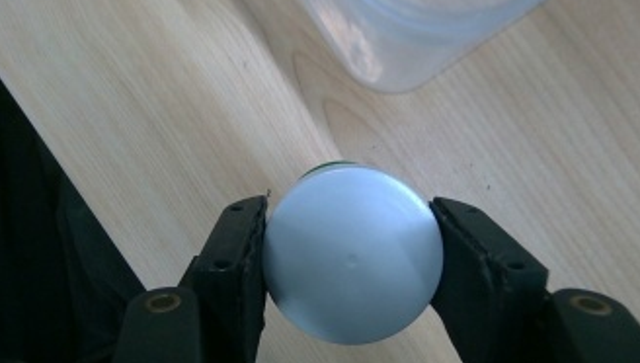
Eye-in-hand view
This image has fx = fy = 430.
At which pixel can you see a round white cap, and how far away, in cm? Answer "n/a" if you can't see it.

(352, 252), 8.5 centimeters

